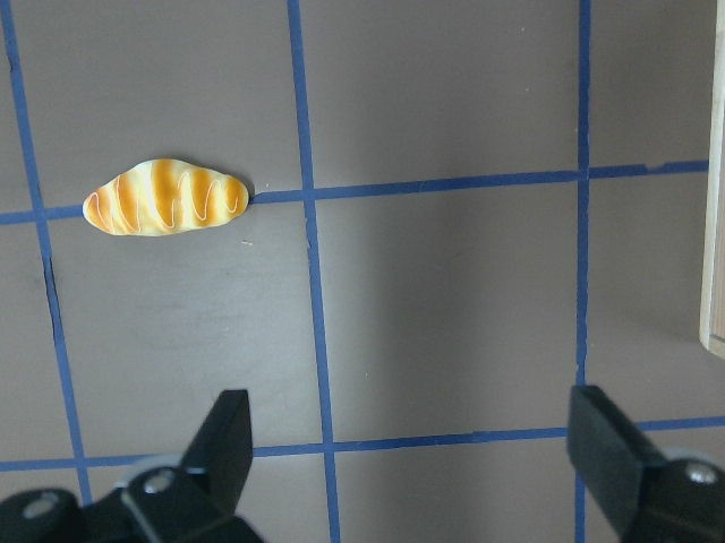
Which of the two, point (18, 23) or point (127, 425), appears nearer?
point (18, 23)

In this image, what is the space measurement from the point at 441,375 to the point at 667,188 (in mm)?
261

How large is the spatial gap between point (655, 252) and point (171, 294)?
440 mm

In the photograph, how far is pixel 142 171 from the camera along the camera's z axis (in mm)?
435

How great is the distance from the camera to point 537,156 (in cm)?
46.1

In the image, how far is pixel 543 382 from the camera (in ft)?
1.64

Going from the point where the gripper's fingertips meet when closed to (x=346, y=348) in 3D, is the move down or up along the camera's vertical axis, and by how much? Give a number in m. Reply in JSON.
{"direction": "down", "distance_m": 0.035}

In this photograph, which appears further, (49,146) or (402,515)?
(402,515)

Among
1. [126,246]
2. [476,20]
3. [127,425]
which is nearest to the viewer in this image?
[476,20]

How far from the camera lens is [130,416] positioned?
0.51m

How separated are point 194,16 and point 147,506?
446mm

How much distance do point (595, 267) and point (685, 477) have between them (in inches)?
16.10

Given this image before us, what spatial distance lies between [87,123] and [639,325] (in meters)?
0.52

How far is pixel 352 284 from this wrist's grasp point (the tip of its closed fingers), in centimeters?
32.6

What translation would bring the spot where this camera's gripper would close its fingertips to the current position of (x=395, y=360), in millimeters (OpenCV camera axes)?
(11, 46, 337)

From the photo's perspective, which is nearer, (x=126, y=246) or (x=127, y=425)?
(x=126, y=246)

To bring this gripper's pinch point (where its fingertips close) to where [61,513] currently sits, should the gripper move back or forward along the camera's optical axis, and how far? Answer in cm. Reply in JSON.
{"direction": "back", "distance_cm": 6.9}

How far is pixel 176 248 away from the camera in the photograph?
0.48m

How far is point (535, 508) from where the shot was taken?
0.52 meters

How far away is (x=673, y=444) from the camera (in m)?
0.51

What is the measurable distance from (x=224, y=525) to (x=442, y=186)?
41.1cm

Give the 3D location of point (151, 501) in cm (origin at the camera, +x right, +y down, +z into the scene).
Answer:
(-3.9, 4.1, 9.3)

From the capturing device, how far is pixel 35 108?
45.5cm

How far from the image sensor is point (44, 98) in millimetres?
454

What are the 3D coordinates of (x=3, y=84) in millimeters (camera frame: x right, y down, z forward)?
(-315, -159, 452)

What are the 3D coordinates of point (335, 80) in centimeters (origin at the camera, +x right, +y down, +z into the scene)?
(-3.1, -16.1, 45.0)

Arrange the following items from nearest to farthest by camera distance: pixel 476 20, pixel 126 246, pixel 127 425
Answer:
pixel 476 20
pixel 126 246
pixel 127 425
